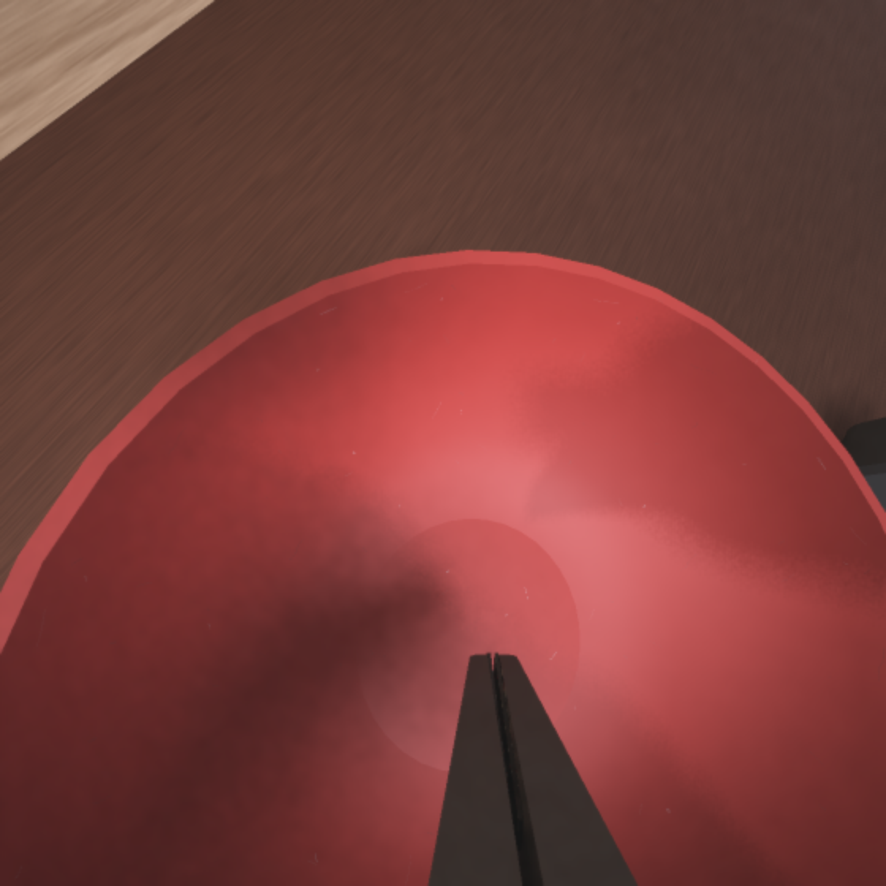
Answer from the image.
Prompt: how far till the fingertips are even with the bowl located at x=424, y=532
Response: 40 millimetres

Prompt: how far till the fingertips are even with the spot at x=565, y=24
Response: 183 millimetres

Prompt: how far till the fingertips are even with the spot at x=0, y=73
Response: 68 millimetres

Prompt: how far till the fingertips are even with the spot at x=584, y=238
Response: 121 millimetres

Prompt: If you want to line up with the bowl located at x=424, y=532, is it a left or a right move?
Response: Left

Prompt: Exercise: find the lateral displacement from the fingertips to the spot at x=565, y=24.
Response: Right: 47 millimetres

